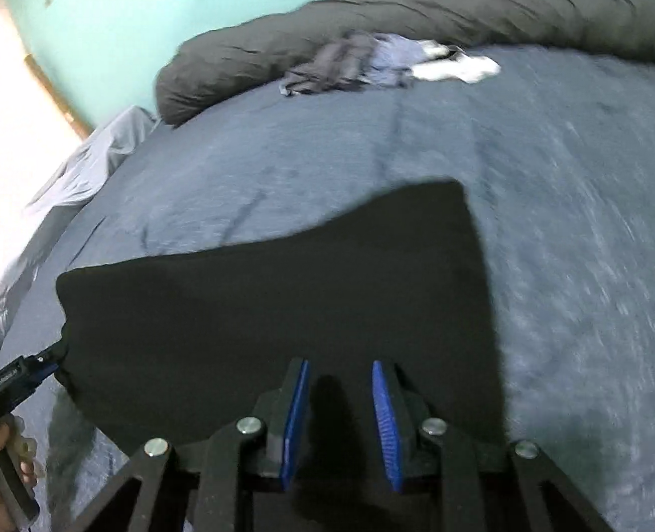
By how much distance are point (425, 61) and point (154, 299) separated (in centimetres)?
57.6

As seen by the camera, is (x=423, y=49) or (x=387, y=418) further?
(x=423, y=49)

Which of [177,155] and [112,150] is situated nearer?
[177,155]

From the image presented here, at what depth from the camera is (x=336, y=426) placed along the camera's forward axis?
0.125m

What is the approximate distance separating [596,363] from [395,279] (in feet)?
0.447

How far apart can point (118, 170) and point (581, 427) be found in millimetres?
1227

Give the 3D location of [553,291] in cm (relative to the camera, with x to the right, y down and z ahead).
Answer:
(14.7, 1.3, 16.3)

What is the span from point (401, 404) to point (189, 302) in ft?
0.563

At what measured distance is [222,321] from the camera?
0.185 m

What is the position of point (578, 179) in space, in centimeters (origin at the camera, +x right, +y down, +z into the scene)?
(22.8, -8.6, 20.8)

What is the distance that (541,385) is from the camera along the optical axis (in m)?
0.134

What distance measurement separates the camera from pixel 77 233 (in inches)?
26.03

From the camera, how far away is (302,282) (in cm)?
19.1

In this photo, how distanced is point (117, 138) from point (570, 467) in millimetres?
1405

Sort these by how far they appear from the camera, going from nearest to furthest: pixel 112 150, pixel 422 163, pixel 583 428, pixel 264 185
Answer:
pixel 583 428
pixel 422 163
pixel 264 185
pixel 112 150

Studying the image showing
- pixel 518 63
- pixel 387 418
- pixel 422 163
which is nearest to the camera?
pixel 387 418

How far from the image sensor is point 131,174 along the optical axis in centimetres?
73.8

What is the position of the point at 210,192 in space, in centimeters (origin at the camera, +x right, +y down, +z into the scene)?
(-16.4, -10.5, 40.9)

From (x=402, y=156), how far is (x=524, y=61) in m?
0.418

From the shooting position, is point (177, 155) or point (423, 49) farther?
point (177, 155)

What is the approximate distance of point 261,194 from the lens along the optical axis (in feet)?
1.150

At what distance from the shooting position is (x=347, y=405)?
0.430 feet

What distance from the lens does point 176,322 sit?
0.194 meters
